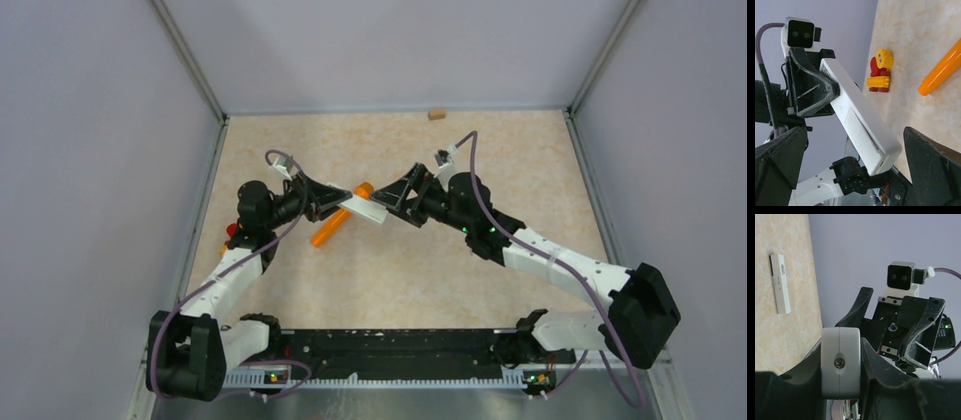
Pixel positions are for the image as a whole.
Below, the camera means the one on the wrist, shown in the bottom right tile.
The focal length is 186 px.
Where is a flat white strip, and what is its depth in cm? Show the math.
Location: (779, 284)
Edges: (776, 254), (784, 313)
Size in the image = sqrt((784 - 776)^2 + (313 - 254)^2) = 60 px
Actual size: about 15.0 cm
Depth = focal length * actual size / size in the image = 186 * 15.0 / 60 = 46.5 cm
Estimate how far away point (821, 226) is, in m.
0.803
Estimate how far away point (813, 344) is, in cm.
73.9
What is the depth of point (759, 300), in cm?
41.9
